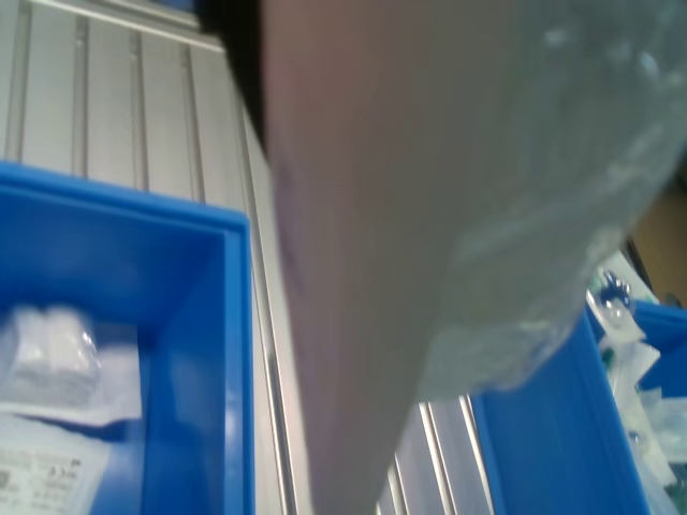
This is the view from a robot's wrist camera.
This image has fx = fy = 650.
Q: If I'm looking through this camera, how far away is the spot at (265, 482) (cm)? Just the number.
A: 39.4
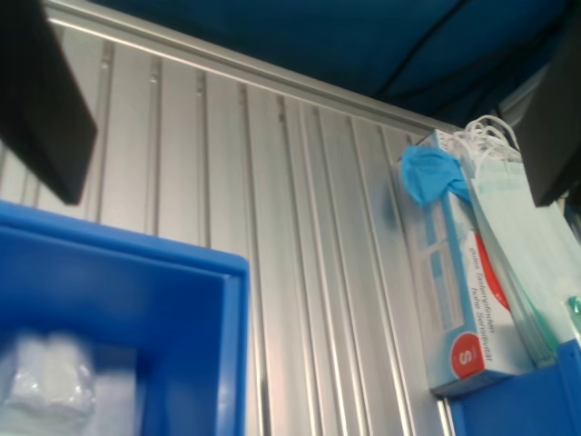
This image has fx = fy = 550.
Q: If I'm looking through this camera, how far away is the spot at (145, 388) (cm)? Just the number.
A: 33.3
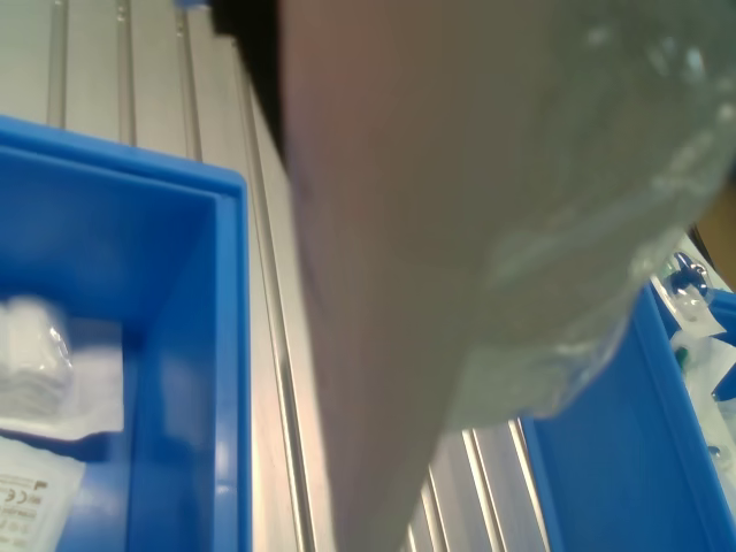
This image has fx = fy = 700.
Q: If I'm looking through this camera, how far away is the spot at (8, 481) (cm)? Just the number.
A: 27.2
